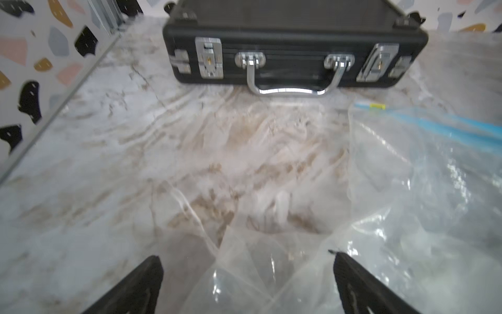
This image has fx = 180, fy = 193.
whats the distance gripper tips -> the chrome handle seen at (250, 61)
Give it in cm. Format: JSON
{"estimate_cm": 19.1}

